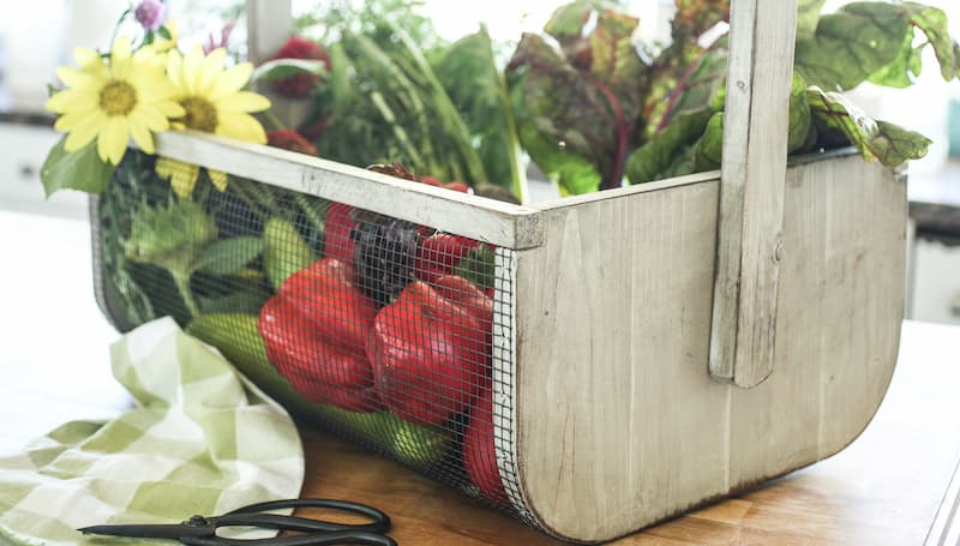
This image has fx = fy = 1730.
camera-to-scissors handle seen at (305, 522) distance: 111 cm
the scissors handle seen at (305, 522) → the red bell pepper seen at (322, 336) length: 14 cm
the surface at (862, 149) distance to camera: 115 cm
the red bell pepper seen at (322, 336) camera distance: 119 cm
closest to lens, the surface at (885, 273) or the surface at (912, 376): the surface at (885, 273)
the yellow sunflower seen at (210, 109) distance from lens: 133 cm
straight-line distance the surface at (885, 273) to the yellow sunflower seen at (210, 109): 52 cm
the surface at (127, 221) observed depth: 138 cm
